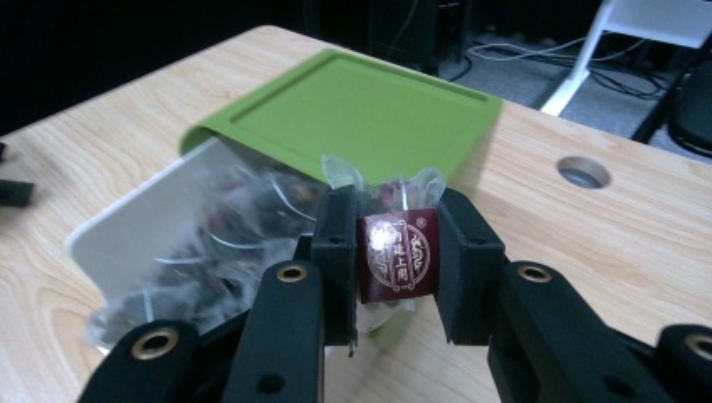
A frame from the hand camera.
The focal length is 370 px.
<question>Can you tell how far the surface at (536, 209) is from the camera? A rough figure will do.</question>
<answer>33cm from the camera.</answer>
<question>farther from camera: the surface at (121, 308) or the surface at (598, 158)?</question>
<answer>The surface at (598, 158) is the farther one.</answer>
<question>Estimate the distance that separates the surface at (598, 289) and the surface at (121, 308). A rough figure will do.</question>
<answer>I'd say 32cm.</answer>
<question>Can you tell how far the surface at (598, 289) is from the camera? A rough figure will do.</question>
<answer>I'd estimate 27cm.</answer>
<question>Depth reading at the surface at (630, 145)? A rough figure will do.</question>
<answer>Roughly 39cm from the viewpoint.</answer>
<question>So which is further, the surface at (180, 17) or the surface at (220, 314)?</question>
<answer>The farther one is the surface at (180, 17).</answer>
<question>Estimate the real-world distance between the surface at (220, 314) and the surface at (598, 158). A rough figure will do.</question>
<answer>About 39cm.</answer>
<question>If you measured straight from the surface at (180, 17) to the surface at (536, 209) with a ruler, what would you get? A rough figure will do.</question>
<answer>About 111cm apart.</answer>
